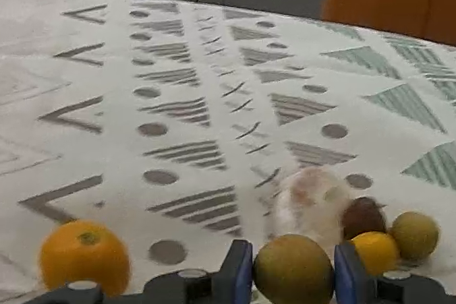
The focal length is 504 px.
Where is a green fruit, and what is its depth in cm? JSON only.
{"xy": [415, 234], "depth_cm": 26.7}
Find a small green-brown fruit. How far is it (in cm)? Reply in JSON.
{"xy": [293, 274], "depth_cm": 12.8}
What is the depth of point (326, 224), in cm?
26.2
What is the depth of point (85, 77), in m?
0.337
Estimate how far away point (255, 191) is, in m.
0.280
